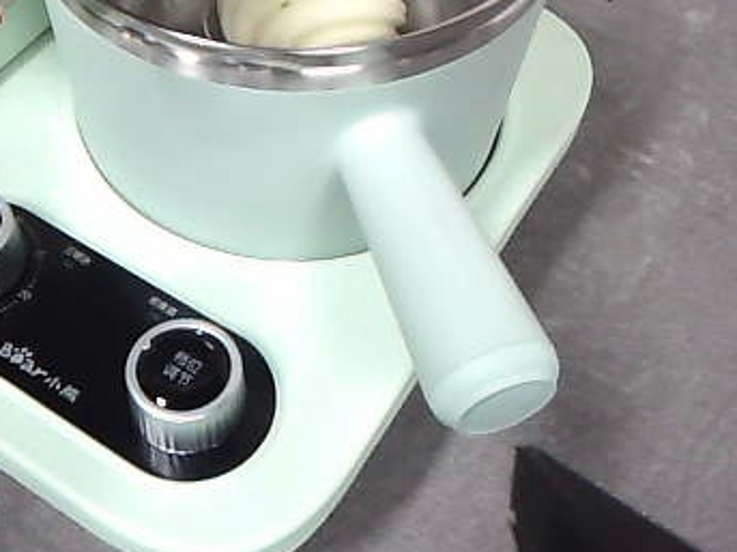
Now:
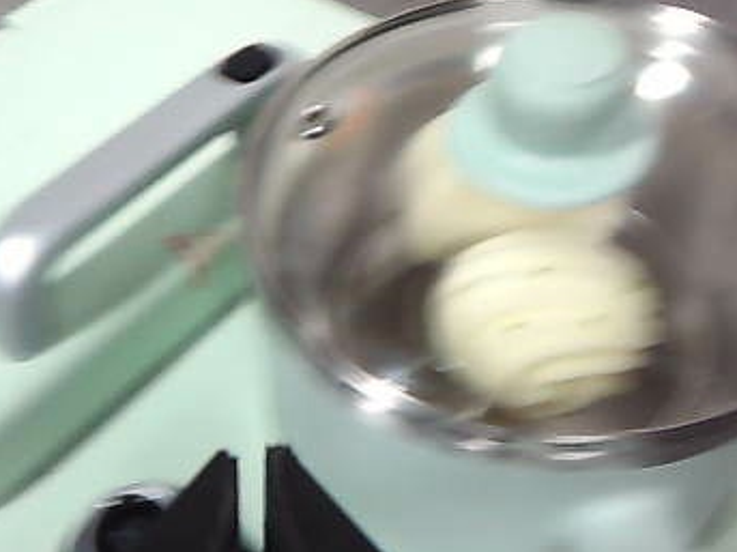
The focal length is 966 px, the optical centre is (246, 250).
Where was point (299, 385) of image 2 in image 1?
[93, 67]
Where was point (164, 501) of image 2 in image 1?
out of view
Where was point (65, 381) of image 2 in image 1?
out of view
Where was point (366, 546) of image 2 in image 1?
on the gripper
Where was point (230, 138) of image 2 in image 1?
out of view
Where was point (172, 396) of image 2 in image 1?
out of view
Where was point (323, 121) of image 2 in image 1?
out of view
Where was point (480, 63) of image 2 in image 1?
out of view
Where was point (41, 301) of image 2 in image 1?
out of view
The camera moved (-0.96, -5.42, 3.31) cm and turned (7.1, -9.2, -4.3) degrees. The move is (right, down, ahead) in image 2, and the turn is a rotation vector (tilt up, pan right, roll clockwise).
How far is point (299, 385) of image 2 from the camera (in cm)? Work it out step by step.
Same point in image 1: (93, 67)
Lens distortion: small
With the camera's turn undone = (93, 67) rotated by (-7.1, 9.2, 4.3) degrees = (260, 185)
Parallax in y = 185 - 385 = -200 px
Pixels from centre = 185 - 250 = -65 px
Depth = (focal length * move down - pixels from centre * move ahead) / parallax = (966 * (-5.42) - (-65) * 3.31) / (-200) = (-5235.72 - (-215.15)) / (-200) = -5020.57 / (-200) = 25.1 cm
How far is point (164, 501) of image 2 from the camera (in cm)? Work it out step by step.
Same point in image 1: out of view, so can't triangulate
Estimated depth ≈ 27.7 cm
